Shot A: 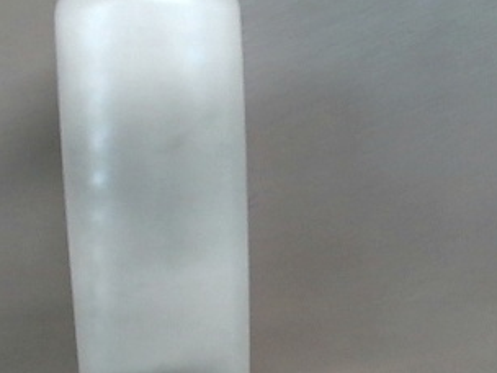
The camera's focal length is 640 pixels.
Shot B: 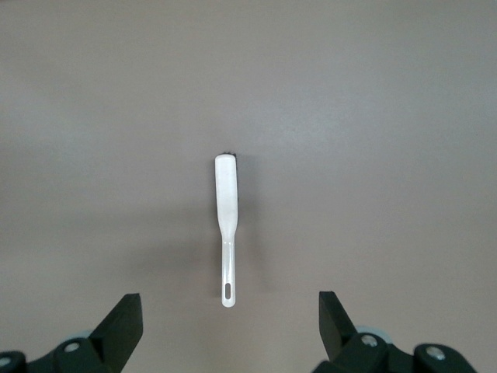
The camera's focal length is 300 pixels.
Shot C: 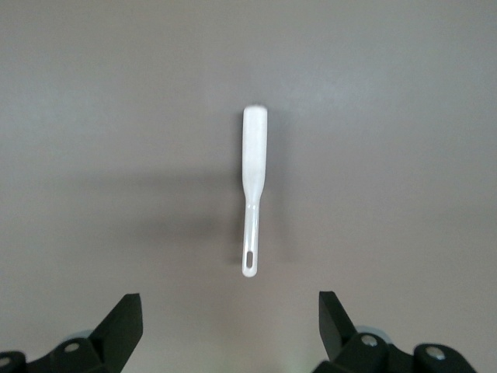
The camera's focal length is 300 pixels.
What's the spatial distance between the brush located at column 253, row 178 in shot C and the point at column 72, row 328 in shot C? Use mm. 501
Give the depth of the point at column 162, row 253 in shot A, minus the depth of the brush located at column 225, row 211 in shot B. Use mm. -441
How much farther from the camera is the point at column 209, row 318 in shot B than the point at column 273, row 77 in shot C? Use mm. 124
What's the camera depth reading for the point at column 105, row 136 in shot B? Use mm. 601
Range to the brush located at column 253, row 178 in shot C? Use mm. 507
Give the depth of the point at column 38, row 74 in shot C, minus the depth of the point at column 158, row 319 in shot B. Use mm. -109
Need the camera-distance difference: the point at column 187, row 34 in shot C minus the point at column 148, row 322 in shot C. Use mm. -114
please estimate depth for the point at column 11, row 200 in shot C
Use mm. 577
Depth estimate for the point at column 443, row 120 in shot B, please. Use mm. 577
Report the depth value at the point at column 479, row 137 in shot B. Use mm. 578
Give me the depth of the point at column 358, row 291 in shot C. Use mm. 580
